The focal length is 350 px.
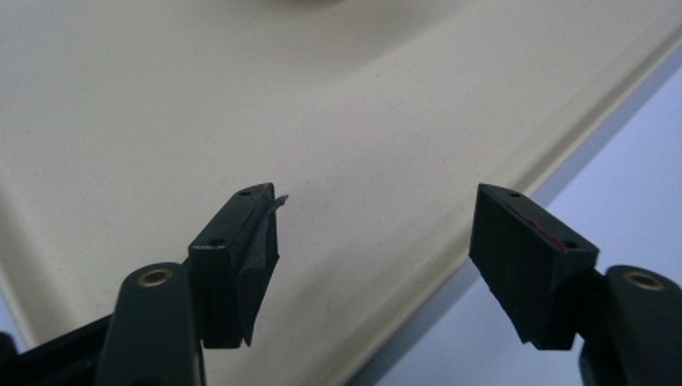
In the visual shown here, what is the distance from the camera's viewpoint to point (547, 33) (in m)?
0.27

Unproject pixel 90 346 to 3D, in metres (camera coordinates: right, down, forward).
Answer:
(-0.047, 0.029, 0.066)

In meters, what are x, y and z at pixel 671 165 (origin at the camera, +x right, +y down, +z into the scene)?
(0.210, -0.018, 0.223)

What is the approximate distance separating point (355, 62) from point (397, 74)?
0.03m

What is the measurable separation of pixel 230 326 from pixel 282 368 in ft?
0.32

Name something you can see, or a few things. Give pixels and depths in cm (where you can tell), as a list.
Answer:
- bare tray (199,103)
- table (640,160): 22.4 cm

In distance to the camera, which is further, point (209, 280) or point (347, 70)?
point (347, 70)

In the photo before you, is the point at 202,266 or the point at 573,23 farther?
the point at 573,23

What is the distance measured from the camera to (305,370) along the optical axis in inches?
6.21

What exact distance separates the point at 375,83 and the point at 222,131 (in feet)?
0.34

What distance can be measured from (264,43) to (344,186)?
0.13 m

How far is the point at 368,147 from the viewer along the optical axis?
211 millimetres

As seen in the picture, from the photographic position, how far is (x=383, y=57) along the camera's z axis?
24.5 centimetres

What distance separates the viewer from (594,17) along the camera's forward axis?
0.28 metres

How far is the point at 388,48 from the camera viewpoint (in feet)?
0.82

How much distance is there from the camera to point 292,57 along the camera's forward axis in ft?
0.80

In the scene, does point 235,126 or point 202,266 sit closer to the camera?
point 202,266

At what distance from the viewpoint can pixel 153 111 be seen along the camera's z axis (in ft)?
0.72
